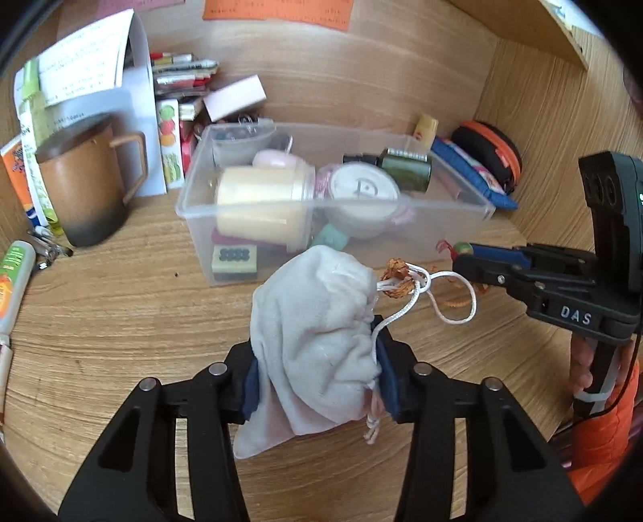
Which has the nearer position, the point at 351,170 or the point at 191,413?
the point at 191,413

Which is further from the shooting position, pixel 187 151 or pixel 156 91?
pixel 187 151

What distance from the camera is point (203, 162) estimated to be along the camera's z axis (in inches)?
6.99

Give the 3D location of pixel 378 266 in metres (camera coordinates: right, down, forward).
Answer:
(0.051, 0.004, 0.211)

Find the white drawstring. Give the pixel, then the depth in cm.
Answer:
(446, 297), 20.8 cm

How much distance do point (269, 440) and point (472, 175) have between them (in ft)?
1.318

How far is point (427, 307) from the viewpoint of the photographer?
19.3 cm

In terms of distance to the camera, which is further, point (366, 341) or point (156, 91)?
point (156, 91)

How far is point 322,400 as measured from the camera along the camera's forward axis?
0.267 feet

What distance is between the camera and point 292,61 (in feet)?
0.864

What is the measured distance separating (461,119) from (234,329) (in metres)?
0.539

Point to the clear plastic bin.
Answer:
(454, 224)

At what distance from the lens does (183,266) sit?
18.1 centimetres

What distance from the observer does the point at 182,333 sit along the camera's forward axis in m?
0.143

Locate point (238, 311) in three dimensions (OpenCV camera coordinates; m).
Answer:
(-0.057, 0.036, 0.164)

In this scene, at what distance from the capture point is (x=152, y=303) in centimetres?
15.2

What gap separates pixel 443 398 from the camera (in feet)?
0.196

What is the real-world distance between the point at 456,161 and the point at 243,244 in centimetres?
36.5

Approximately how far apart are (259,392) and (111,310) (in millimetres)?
146

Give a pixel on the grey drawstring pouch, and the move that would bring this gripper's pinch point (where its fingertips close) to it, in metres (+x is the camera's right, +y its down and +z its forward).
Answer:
(317,333), offset (-0.001, -0.008, -0.043)
